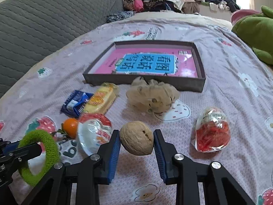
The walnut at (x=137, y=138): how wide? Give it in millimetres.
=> 30 mm.
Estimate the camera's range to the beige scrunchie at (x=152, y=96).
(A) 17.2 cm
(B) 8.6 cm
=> A
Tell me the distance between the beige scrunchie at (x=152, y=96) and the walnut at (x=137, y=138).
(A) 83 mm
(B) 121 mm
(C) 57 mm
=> A
